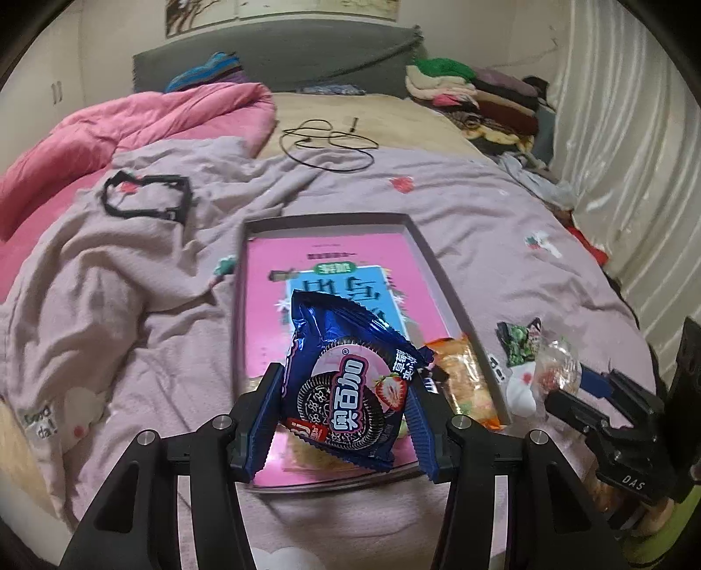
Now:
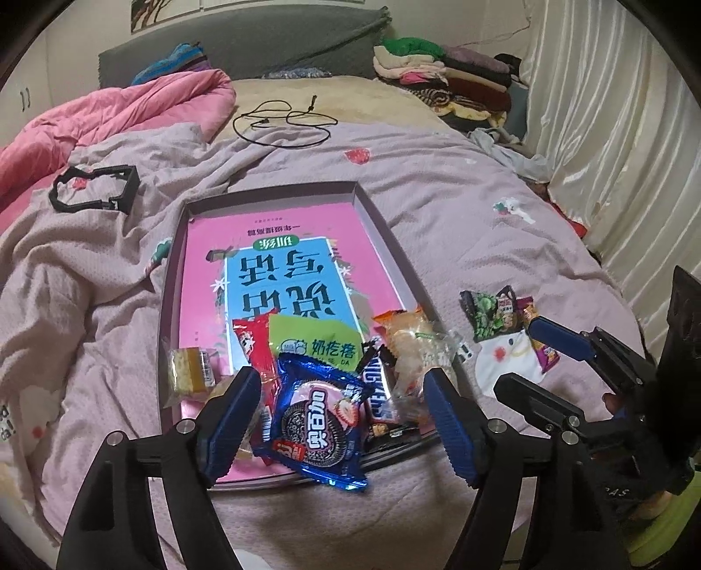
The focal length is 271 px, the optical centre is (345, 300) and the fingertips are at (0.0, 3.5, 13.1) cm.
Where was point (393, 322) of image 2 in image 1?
[443, 348]
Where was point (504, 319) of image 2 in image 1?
[533, 348]
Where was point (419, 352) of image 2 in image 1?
[465, 375]
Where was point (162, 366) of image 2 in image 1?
[236, 382]
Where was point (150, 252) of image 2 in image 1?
[210, 266]
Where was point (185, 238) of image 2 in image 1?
[246, 256]
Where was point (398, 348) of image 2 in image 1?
[447, 371]
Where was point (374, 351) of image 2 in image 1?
[427, 372]
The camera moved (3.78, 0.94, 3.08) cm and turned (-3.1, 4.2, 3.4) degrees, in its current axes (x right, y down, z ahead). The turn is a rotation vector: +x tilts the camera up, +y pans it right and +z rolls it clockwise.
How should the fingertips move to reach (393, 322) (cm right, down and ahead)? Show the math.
In image 1: (443, 348)
Lens distortion: too large to triangulate
Estimated depth: about 21.7 cm
Right of the camera = (x - centre x) * depth / focal length = (393 - 345) * 21.7 / 271 = 3.8 cm
Down from the camera = (y - centre y) * depth / focal length = (322 - 300) * 21.7 / 271 = 1.8 cm
Offset = (right, down, depth) - fingertips = (3.8, 1.8, 21.7) - (0.0, 3.5, 13.1) = (3.8, -1.7, 8.6) cm
Is that point where the fingertips would close? no
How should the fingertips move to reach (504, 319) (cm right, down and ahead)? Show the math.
In image 1: (533, 348)
Lens distortion: too large to triangulate
Estimated depth: about 24.3 cm
Right of the camera: about 16.4 cm
Down from the camera: about 2.0 cm
Offset = (right, down, depth) - fingertips = (16.4, 2.0, 24.3) - (0.0, 3.5, 13.1) = (16.4, -1.5, 11.2) cm
Is that point where the fingertips would close? no
